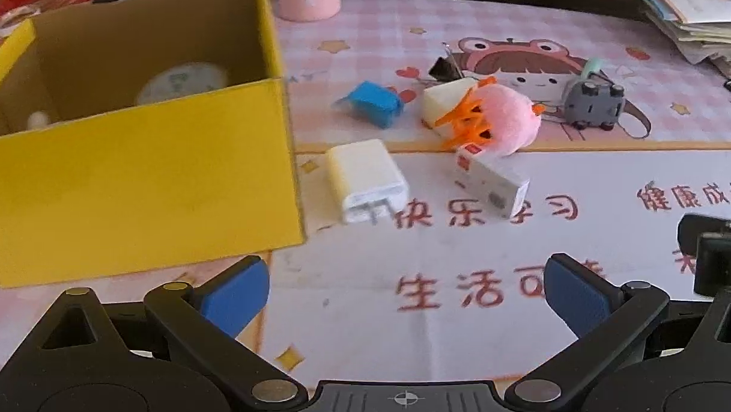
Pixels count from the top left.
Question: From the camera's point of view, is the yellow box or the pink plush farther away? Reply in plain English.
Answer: The pink plush, it's more distant.

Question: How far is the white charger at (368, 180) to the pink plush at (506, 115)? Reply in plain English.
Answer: roughly 10.9 cm

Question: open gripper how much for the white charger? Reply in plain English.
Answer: Roughly 4.7 cm.

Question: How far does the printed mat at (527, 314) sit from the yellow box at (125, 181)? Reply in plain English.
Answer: Roughly 23.7 cm.

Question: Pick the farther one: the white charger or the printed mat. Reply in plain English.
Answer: The white charger is more distant.

